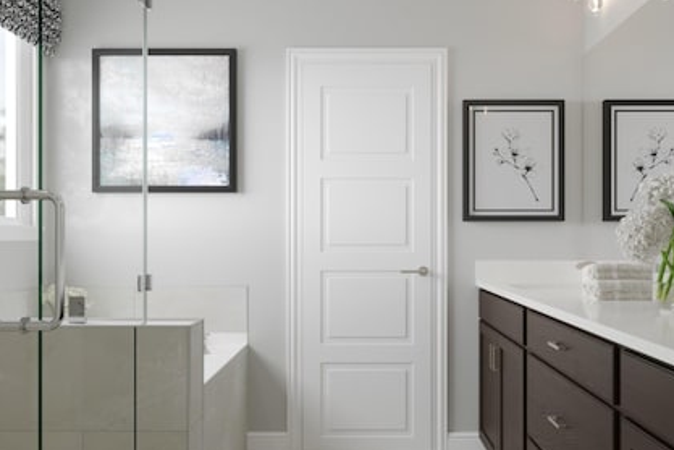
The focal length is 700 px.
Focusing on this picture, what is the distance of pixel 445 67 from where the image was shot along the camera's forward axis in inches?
138

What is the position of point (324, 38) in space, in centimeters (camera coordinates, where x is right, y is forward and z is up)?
(-6, 354, 92)

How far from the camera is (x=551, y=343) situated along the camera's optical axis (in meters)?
2.11

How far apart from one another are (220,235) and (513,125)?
154cm

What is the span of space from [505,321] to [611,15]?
1.44m

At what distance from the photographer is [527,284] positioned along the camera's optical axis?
3421 mm

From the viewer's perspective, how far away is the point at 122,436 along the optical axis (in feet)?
5.78

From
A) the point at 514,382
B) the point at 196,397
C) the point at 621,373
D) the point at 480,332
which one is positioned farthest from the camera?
the point at 480,332

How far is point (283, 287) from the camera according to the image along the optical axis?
3.50 m

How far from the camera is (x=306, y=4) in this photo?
355 centimetres

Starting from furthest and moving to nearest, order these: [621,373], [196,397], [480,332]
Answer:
[480,332] > [196,397] > [621,373]

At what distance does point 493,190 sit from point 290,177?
1007 millimetres

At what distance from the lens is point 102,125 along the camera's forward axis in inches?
72.8

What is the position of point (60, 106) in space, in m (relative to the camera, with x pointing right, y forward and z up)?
(-0.58, 1.52, 0.25)

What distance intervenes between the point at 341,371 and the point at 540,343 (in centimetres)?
141

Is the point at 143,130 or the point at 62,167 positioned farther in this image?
the point at 143,130

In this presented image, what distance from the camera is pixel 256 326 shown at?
138 inches

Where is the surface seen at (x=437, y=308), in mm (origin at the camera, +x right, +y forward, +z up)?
(500, 3481, -416)

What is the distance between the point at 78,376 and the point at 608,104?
261 cm

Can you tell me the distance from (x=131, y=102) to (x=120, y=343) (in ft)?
2.24

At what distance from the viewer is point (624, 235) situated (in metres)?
2.21

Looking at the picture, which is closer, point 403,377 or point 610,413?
point 610,413
